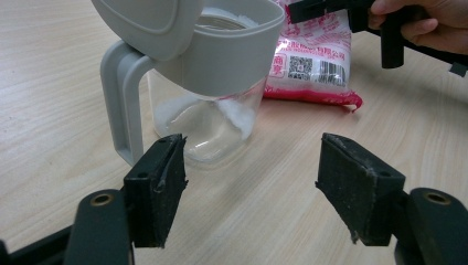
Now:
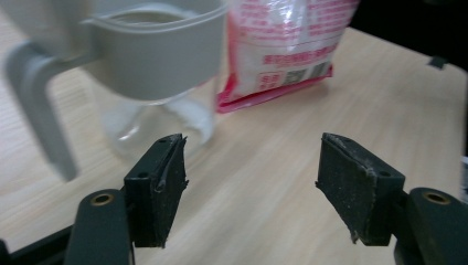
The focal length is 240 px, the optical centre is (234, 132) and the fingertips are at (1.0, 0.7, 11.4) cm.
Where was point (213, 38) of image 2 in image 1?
[267, 46]
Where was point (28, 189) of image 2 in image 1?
[94, 172]
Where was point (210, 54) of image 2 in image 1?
[264, 59]
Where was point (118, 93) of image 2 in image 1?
[180, 87]
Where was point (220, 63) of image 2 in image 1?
[269, 68]
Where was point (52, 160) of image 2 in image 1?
[124, 146]
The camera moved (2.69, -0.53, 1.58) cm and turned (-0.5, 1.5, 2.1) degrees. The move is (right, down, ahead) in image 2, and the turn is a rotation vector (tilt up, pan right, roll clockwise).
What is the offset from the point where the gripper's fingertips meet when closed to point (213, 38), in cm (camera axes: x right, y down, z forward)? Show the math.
Match in image 1: (267, 46)
Lens distortion: small
Without the rotation = (267, 46) rotated by (0.5, -1.5, -2.1) degrees = (258, 43)
Parallax in x = 258 − 213 = 45 px
Pixels from centre = 258 − 234 = 24 px
Depth = (focal length × move right − pixels from centre × move ahead) ÷ parallax = (240 × 2.69 − 24 × 1.58) ÷ 45 = (645.6 − 37.92) ÷ 45 = 607.68 ÷ 45 = 13.5 cm
Right of the camera = (x − centre x) × depth ÷ focal length = (213 − 234) × 13.5 ÷ 240 = -1.2 cm
Down from the camera = (y − centre y) × depth ÷ focal length = (38 − 132) × 13.5 ÷ 240 = -5.3 cm
From the fingertips = (right, down, depth) − fingertips = (-1.2, -5.3, 13.5) − (1.0, 0.7, 11.4) = (-2.2, -6.0, 2.1) cm
Would the fingertips close on that exact spot? no
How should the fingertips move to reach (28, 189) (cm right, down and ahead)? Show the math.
Match in image 1: (94, 172)
Lens distortion: small
Without the rotation = (94, 172) rotated by (0.5, -1.5, -2.1) degrees = (87, 176)
Parallax in x = 87 − 28 = 59 px
Pixels from centre = 87 − 234 = -147 px
Depth = (focal length × move right − pixels from centre × move ahead) ÷ parallax = (240 × 2.69 − (-147) × 1.58) ÷ 59 = (645.6 − (-232.26)) ÷ 59 = 877.86 ÷ 59 = 14.9 cm
Right of the camera = (x − centre x) × depth ÷ focal length = (28 − 234) × 14.9 ÷ 240 = -12.8 cm
Down from the camera = (y − centre y) × depth ÷ focal length = (189 − 132) × 14.9 ÷ 240 = 3.5 cm
From the fingertips = (right, down, depth) − fingertips = (-12.8, 3.5, 14.9) − (1.0, 0.7, 11.4) = (-13.8, 2.8, 3.5) cm
Would the fingertips close on that exact spot? no
